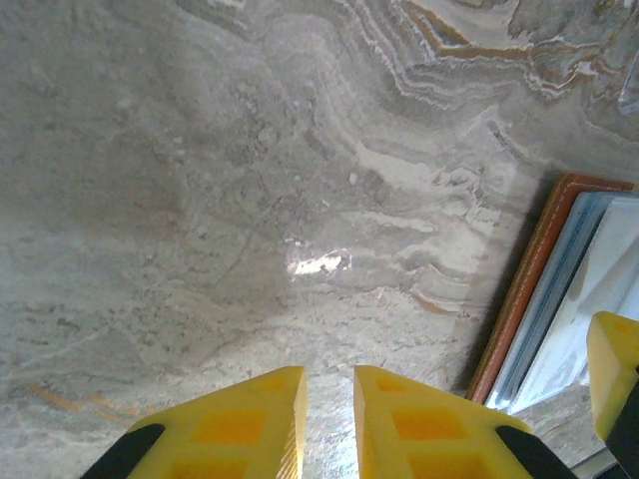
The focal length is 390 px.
<question>Is it the spot at pixel (539, 79) or the spot at pixel (84, 171) that's farther from the camera?</question>
<answer>the spot at pixel (539, 79)</answer>
<question>Calculate the distance from the spot at pixel (175, 387) to the spot at pixel (539, 79). (in cm)</question>
<answer>13.0cm</answer>
<question>How far do you reckon the spot at pixel (334, 314) is from the spot at pixel (130, 85) in cm?</question>
<answer>7.5cm</answer>
